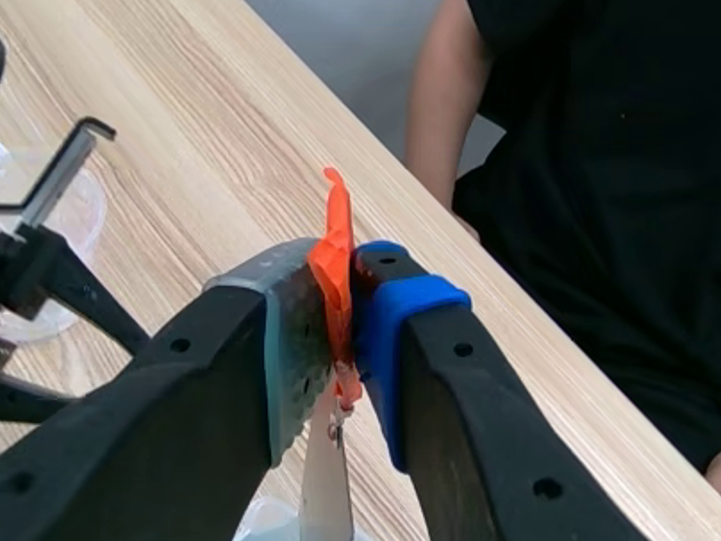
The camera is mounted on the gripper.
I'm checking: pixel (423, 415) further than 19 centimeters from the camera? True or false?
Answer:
False
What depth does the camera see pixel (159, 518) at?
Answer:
8.1 centimeters
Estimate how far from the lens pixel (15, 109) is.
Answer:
54.5 centimeters
